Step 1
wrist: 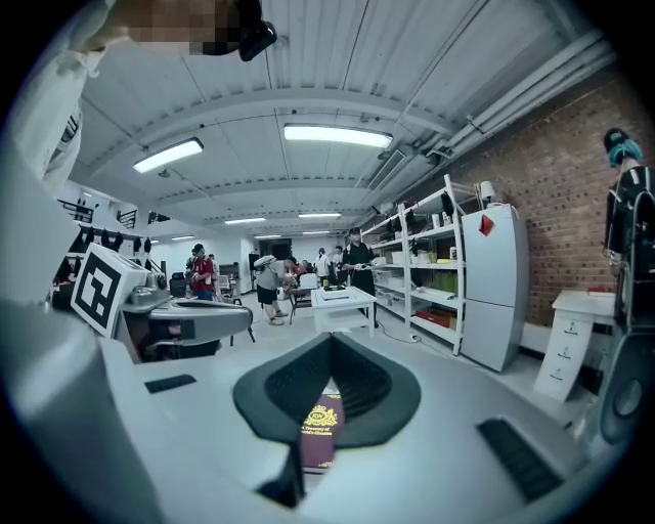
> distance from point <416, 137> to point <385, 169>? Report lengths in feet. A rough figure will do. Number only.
2
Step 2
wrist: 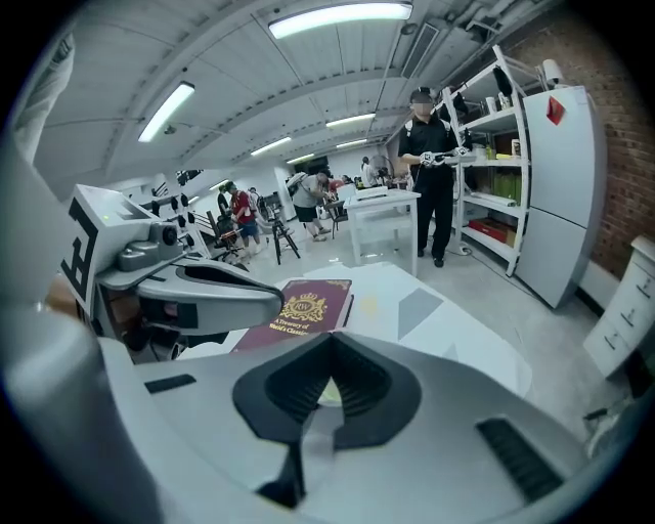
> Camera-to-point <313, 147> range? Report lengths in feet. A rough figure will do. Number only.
16
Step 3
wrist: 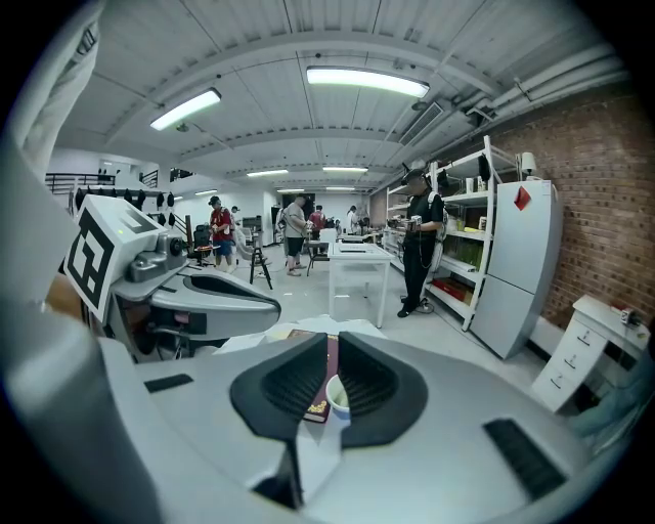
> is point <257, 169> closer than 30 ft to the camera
yes
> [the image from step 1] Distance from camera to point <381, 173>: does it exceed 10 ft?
no
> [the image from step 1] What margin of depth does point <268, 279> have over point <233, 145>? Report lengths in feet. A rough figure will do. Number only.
3
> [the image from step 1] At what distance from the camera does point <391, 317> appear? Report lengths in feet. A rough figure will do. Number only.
9
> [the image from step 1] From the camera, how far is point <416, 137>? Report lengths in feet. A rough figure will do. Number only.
6
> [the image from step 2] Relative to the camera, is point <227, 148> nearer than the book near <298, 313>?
no
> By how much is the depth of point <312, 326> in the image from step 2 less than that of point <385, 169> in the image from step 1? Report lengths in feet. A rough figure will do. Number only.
7
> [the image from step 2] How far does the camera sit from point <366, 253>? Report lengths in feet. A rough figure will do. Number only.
7
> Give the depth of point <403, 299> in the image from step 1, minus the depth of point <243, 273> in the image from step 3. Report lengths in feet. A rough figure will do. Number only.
-2
